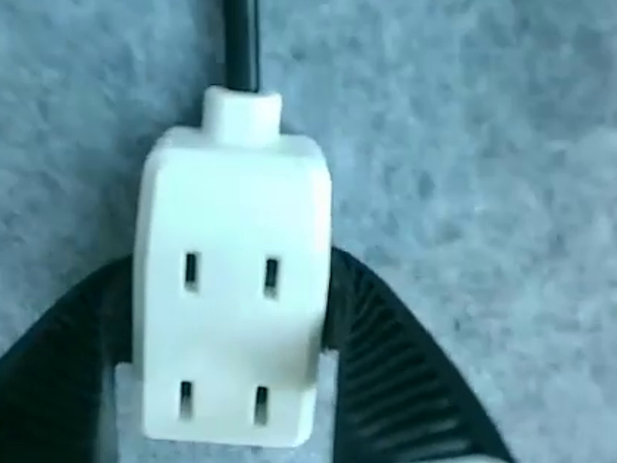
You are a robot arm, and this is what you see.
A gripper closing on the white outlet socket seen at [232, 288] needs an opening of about 1.2 in.
